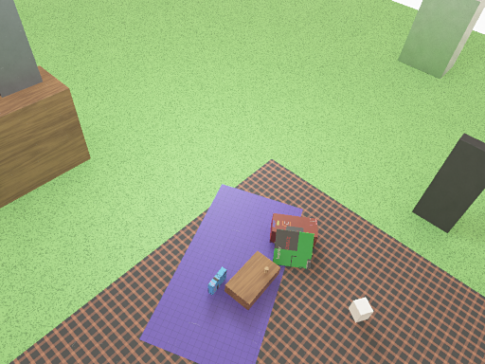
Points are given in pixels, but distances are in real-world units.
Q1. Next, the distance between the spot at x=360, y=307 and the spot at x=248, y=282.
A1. 24.8 cm

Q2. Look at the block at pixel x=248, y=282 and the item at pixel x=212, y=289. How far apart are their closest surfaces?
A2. 1.6 cm

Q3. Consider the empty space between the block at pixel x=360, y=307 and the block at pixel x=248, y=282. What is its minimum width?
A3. 17.3 cm

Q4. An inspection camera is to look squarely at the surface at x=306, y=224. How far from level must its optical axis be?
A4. 90°

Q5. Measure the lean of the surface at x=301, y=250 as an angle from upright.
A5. 51°

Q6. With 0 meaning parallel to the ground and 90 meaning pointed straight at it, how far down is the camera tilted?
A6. 47°

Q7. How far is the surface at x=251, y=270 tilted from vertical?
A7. 90°

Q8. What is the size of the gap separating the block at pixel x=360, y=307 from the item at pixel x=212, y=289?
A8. 28.7 cm

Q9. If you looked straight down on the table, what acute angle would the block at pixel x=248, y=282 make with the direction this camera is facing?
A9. 34°

